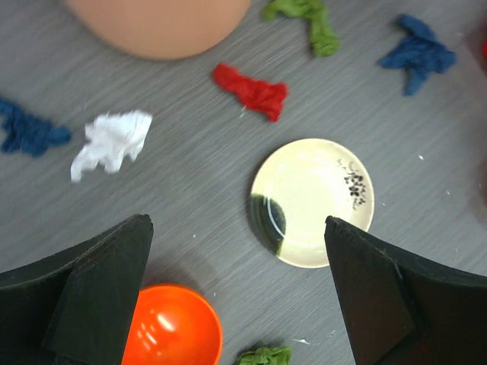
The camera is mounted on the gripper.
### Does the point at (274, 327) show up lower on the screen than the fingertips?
yes

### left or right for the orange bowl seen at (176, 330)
left

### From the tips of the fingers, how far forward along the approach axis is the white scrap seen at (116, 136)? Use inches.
6.3 inches

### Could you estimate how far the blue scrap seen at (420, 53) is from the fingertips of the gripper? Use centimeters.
36.0 centimeters

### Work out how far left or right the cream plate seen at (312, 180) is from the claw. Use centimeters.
right 8.7 centimeters

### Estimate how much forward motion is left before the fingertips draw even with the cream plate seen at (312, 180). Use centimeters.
15.1 centimeters

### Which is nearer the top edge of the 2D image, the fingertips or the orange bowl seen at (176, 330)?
the fingertips

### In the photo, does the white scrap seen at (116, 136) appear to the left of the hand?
yes

